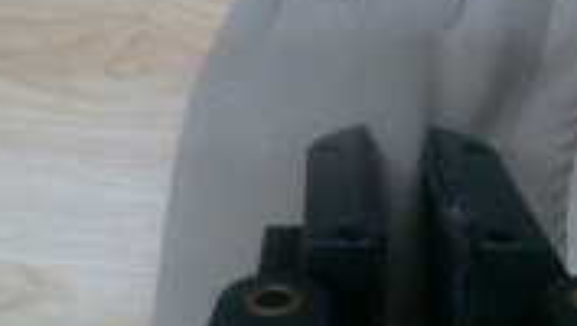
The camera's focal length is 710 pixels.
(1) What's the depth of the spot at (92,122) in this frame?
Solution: About 0.167 metres
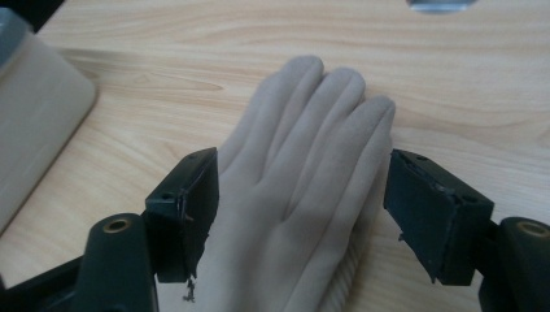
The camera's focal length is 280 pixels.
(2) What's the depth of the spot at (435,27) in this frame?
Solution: About 0.181 metres
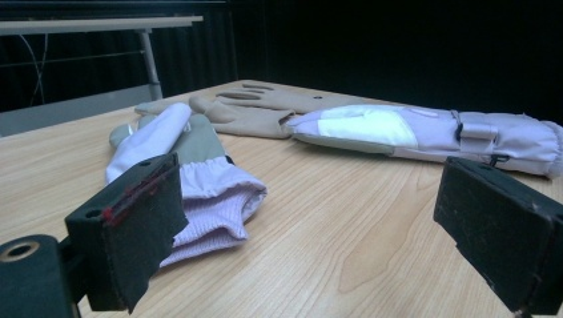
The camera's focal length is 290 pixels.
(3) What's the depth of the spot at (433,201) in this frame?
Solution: About 0.226 metres
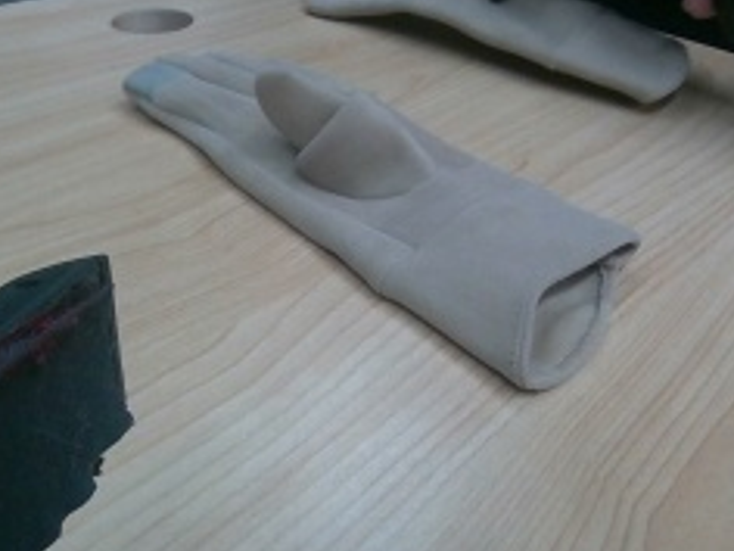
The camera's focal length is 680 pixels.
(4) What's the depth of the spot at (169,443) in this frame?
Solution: About 0.171 metres
